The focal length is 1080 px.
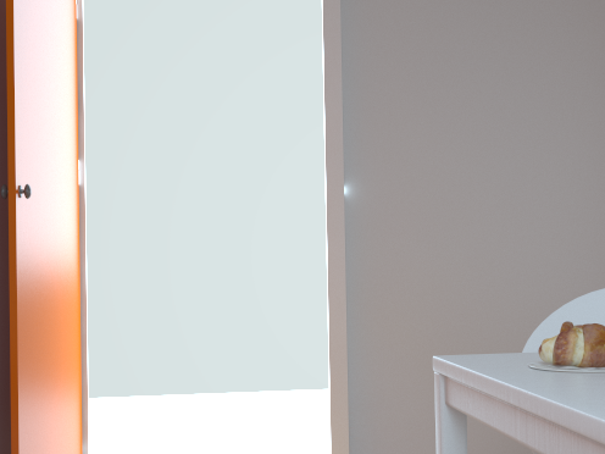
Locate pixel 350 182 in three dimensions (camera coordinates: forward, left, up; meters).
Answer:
(3.94, -0.18, 0.16)

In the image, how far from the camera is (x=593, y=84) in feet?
13.3

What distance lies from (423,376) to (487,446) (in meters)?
0.35

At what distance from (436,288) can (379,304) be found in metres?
0.22

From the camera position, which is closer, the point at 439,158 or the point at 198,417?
the point at 439,158

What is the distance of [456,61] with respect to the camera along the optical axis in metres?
4.00

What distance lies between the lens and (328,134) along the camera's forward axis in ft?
12.8

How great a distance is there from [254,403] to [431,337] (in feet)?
39.0

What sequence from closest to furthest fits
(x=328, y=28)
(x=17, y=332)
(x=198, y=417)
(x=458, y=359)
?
(x=458, y=359), (x=17, y=332), (x=328, y=28), (x=198, y=417)

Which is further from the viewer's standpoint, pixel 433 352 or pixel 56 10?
pixel 433 352

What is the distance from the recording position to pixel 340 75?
392 centimetres

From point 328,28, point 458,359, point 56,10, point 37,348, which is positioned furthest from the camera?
point 328,28

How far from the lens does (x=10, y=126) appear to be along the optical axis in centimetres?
291

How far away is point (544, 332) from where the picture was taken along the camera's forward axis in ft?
6.33

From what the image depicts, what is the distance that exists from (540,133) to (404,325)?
88cm

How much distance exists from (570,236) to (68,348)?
1.86 meters

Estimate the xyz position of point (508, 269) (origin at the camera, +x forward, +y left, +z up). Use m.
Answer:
(3.99, -0.77, -0.16)

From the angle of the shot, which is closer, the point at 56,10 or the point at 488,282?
the point at 56,10

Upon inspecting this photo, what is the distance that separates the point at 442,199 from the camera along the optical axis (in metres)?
3.97

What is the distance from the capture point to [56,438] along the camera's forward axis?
3.35 metres

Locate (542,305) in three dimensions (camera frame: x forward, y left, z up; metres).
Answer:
(4.00, -0.90, -0.29)

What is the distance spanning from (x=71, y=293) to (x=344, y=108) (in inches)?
46.3

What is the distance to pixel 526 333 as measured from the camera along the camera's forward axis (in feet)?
13.1
